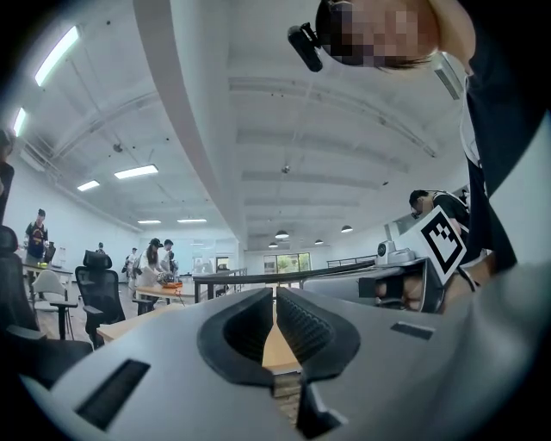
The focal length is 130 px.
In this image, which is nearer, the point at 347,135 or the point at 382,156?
the point at 347,135

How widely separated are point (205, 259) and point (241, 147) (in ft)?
16.59

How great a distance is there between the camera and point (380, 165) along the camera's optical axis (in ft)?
11.45

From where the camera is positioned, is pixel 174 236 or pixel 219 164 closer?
pixel 219 164

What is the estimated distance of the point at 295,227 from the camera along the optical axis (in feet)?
23.68

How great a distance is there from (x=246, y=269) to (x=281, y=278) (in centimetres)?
550.7

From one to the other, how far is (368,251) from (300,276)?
6.34m

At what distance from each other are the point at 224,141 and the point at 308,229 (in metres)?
6.39

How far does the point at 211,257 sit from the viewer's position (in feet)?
18.25

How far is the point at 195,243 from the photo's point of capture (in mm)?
5658

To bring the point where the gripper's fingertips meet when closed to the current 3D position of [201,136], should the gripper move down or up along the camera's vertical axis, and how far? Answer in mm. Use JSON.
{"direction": "up", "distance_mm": 836}

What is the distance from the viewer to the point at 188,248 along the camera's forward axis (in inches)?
217.67

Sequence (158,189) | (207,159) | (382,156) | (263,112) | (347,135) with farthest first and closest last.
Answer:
(158,189) → (382,156) → (347,135) → (263,112) → (207,159)

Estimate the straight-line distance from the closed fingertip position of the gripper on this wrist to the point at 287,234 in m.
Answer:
5.15

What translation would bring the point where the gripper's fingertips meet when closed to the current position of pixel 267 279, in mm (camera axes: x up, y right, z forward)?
(-543, -93, 1152)

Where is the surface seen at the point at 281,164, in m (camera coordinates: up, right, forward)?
(1.686, 0.161, 3.626)

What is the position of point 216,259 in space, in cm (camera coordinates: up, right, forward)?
(-177.0, -272.3, 556.1)

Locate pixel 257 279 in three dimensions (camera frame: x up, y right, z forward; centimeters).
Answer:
(-59.4, -18.1, 125.2)

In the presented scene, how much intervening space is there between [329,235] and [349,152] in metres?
5.20

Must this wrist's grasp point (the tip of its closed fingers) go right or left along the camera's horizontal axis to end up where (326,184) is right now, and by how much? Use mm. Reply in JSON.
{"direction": "right", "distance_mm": 1909}

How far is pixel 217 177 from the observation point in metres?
1.62

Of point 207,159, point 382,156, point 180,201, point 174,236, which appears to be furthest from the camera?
point 174,236

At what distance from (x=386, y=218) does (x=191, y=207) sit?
9236mm

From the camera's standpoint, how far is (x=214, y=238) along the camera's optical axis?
5906mm

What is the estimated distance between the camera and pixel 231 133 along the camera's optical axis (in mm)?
2098

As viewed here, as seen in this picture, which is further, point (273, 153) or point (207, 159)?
point (273, 153)

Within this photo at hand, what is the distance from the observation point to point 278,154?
3261 millimetres
